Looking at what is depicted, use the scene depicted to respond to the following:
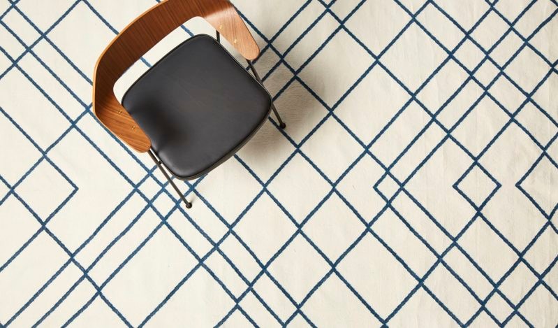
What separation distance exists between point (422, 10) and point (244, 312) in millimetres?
1225

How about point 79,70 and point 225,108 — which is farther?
point 79,70

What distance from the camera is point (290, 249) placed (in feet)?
5.67

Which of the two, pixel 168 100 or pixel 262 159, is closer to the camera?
pixel 168 100

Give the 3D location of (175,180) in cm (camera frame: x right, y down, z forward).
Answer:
(-36, 6, 177)

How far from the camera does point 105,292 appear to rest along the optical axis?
5.66 ft

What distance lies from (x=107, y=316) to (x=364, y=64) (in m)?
1.24

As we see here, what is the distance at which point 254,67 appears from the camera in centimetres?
183

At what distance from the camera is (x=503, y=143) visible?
1770 mm

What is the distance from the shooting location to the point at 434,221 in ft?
5.68

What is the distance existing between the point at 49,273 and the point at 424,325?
4.18 feet

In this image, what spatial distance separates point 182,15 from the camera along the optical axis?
4.63 feet

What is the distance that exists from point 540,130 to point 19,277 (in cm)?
187

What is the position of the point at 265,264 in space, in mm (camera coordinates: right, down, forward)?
(-47, 339, 1722)

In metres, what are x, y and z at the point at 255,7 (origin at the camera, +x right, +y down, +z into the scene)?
(-0.08, -0.57, 1.85)

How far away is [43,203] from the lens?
5.84 feet

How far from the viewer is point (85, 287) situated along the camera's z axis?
68.1 inches

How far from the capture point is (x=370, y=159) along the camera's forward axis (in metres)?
1.77

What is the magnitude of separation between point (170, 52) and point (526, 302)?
1401 mm

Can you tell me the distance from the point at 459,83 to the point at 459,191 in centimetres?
38
